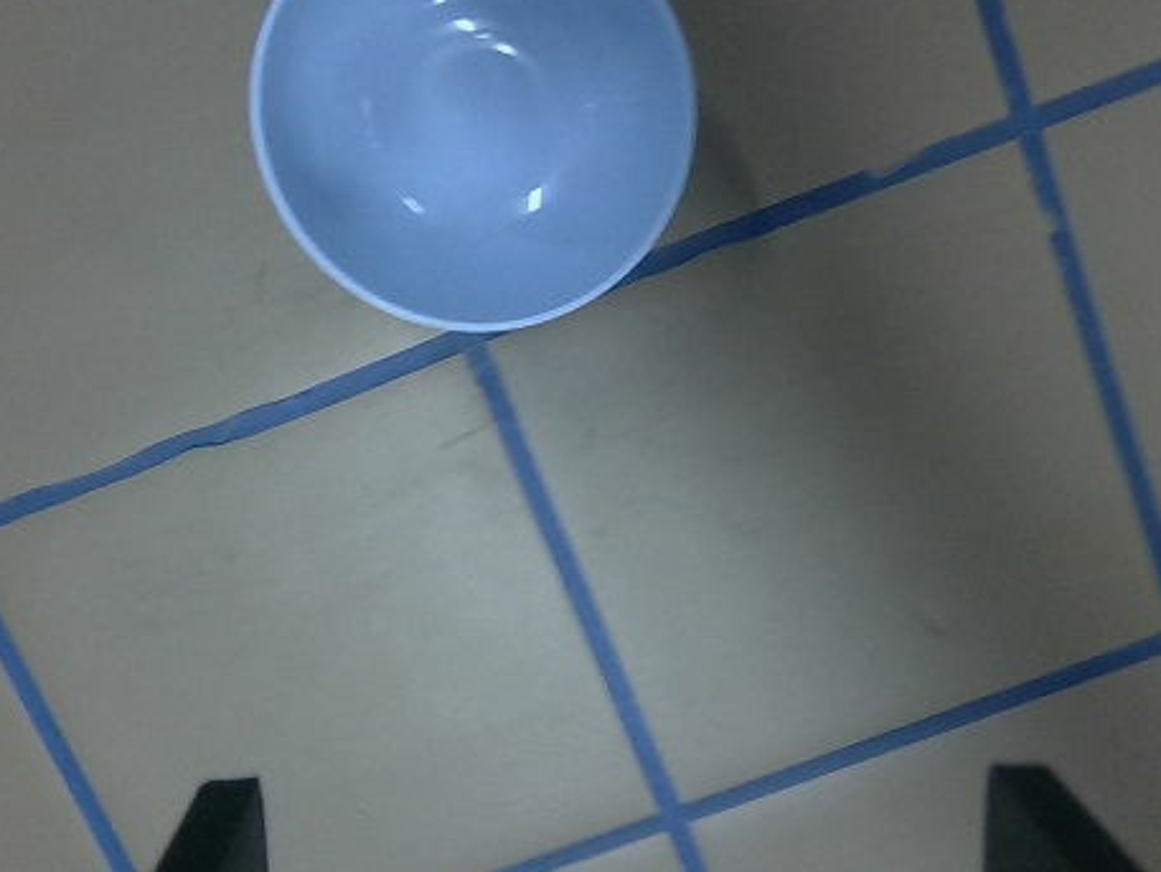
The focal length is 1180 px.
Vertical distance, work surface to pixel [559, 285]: 1.9 inches
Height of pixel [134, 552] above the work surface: 0.0 inches
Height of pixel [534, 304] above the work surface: 2.0 inches
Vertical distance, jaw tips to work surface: 13.2 inches
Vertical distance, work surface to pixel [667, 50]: 2.2 inches
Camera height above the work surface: 19.0 inches
